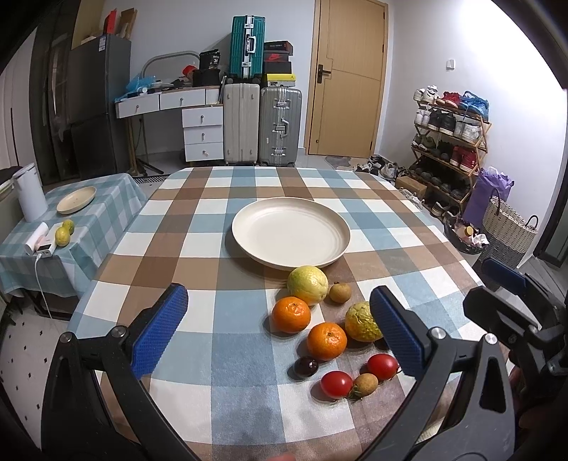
depth of the table at x=198, y=227 Answer: 0.39 m.
Need the farther of pixel x=408, y=185 and pixel x=330, y=90 from the camera. Answer: Pixel x=330, y=90.
Is pixel x=277, y=254 more remote from the camera than pixel x=267, y=72? True or false? Answer: False.
Let me know the depth of pixel x=369, y=215. Answer: 0.47 m.
Please identify which of pixel x=345, y=80 and pixel x=204, y=78 is nearest the camera. Answer: Pixel x=204, y=78.
For the log: distance between pixel x=204, y=78 and the table at x=198, y=227? Answer: 1.71 m.
